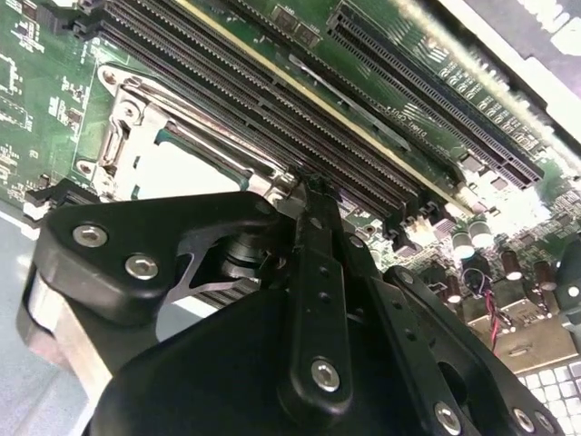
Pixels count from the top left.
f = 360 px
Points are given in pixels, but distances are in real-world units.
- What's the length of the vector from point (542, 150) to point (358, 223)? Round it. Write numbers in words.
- eight centimetres
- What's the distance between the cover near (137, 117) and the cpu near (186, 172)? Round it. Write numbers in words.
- three centimetres
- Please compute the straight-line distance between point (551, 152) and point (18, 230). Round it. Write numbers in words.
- twenty-six centimetres
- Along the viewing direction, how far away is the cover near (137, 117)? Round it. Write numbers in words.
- fourteen centimetres
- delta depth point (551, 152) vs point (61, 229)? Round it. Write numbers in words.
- six centimetres
